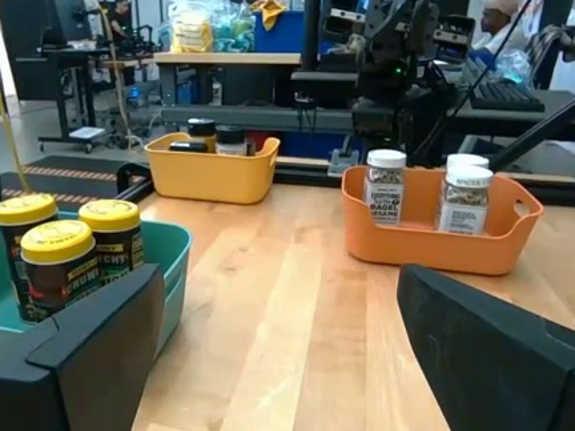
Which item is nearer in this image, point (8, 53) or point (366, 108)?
point (366, 108)

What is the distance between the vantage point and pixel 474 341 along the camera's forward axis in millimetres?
82

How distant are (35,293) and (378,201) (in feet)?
1.302

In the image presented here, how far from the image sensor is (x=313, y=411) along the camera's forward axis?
11.98 inches

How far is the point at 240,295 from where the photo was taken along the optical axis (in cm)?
42.8

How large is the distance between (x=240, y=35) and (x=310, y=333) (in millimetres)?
2257

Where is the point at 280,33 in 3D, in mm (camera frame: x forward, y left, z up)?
(2209, 43, 931)

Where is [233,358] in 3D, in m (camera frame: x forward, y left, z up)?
(0.346, 0.044, -0.116)

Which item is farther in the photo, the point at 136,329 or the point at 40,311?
the point at 40,311

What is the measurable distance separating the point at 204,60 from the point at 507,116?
63.30 inches

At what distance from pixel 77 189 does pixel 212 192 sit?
2.655 meters

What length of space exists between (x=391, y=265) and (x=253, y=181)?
253mm

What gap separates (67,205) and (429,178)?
2.644m

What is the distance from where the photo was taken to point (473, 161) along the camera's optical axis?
509mm

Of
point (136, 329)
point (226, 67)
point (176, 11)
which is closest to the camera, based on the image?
point (136, 329)

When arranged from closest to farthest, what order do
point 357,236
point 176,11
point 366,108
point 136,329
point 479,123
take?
point 136,329, point 357,236, point 366,108, point 479,123, point 176,11

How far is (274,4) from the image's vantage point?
2169 mm

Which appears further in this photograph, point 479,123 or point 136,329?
point 479,123

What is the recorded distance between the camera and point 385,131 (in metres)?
0.698

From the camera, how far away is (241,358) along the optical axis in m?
0.347

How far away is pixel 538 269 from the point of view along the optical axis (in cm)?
50.6

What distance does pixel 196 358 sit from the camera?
0.343m

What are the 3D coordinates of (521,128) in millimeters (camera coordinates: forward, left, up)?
(1139, -577, 218)
